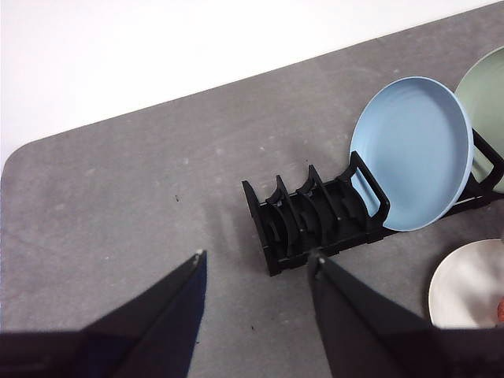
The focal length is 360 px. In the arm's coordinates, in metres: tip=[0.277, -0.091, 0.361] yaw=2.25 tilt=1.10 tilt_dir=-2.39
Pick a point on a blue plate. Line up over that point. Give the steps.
Blue plate: pixel (413, 150)
Spot straight below the gripper: below the picture
Error right in the picture ≈ 0.176 m
Error up in the picture ≈ 0.293 m
Picture right, in the arm's axes = (cos(yaw), sin(yaw)) = (cos(2.25), sin(2.25)) = (-0.628, 0.778)
Picture up, in the arm's axes = (-sin(yaw), cos(yaw)) = (-0.778, -0.628)
Move = error right * picture right + error up * picture up = 0.176 * (-0.628, 0.778) + 0.293 * (-0.778, -0.628) = (-0.338, -0.047) m
Goal = tip + move = (0.277, -0.091) + (-0.338, -0.047) = (-0.061, -0.138) m
Distance to move = sqrt((-0.338)^2 + (-0.047)^2) = 0.341 m
Lined up before the move (within 0.02 m)? 0.341 >= 0.02, so no
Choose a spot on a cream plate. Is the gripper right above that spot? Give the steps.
Cream plate: pixel (465, 284)
Spot straight below the gripper: below the picture
Error right in the picture ≈ 0.213 m
Error up in the picture ≈ 0.146 m
Picture right, in the arm's axes = (cos(yaw), sin(yaw)) = (cos(2.25), sin(2.25)) = (-0.628, 0.778)
Picture up, in the arm's axes = (-sin(yaw), cos(yaw)) = (-0.778, -0.628)
Move = error right * picture right + error up * picture up = 0.213 * (-0.628, 0.778) + 0.146 * (-0.778, -0.628) = (-0.247, 0.074) m
Goal = tip + move = (0.277, -0.091) + (-0.247, 0.074) = (0.030, -0.017) m
Distance to move = sqrt((-0.247)^2 + 0.074^2) = 0.258 m
Lined up (within 0.02 m)? 0.258 >= 0.02, so no
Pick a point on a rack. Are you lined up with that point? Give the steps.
Rack: pixel (315, 216)
Spot straight below the gripper: below the picture
Error right in the picture ≈ 0.039 m
Error up in the picture ≈ 0.258 m
Picture right, in the arm's axes = (cos(yaw), sin(yaw)) = (cos(2.25), sin(2.25)) = (-0.628, 0.778)
Picture up, in the arm's axes = (-sin(yaw), cos(yaw)) = (-0.778, -0.628)
Move = error right * picture right + error up * picture up = 0.039 * (-0.628, 0.778) + 0.258 * (-0.778, -0.628) = (-0.225, -0.132) m
Goal = tip + move = (0.277, -0.091) + (-0.225, -0.132) = (0.052, -0.223) m
Distance to move = sqrt((-0.225)^2 + (-0.132)^2) = 0.261 m
Lined up (within 0.02 m)? 0.261 >= 0.02, so no
